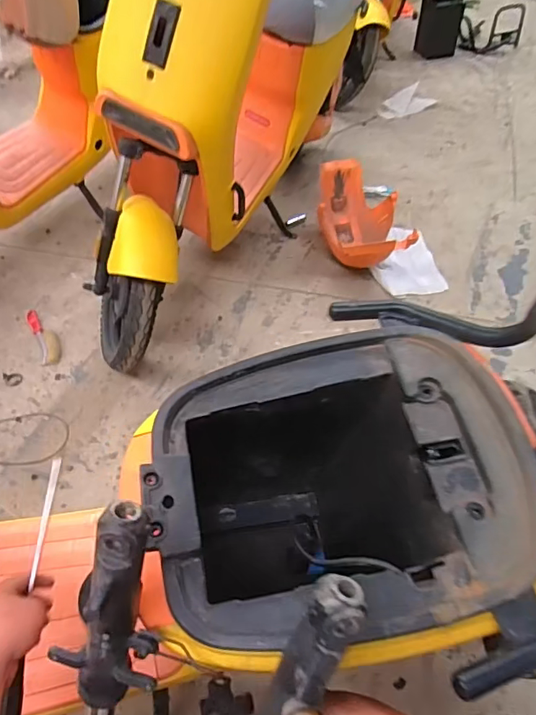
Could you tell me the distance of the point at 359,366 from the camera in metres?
0.457

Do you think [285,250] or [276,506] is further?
[285,250]

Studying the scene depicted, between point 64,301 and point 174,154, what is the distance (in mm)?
750

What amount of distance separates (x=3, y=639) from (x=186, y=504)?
8.86 inches

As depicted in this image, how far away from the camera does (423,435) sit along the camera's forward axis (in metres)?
0.421

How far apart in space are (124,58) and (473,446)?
0.964m

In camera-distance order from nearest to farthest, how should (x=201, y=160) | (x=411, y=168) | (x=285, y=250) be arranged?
(x=201, y=160) < (x=285, y=250) < (x=411, y=168)

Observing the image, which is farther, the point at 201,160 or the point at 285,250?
the point at 285,250

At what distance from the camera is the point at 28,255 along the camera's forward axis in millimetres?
1755

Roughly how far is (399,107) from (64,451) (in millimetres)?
2363

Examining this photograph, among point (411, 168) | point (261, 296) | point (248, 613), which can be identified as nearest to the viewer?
point (248, 613)

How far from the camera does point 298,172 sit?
2137 millimetres

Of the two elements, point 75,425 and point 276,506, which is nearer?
point 276,506

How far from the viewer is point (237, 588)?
2.170 ft

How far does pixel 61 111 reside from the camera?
1.710 metres

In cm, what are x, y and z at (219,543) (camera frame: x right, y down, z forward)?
(-6.8, 26.1, 67.0)

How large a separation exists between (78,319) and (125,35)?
0.770 meters

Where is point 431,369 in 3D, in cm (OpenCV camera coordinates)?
(14.4, 1.2, 44.3)

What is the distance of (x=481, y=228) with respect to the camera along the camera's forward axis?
1814 mm

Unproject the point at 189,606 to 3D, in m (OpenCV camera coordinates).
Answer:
(-0.060, 0.191, 0.362)

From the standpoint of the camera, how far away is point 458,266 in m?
1.670

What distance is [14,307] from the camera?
1539 mm

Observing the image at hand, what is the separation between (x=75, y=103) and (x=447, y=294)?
137.0cm
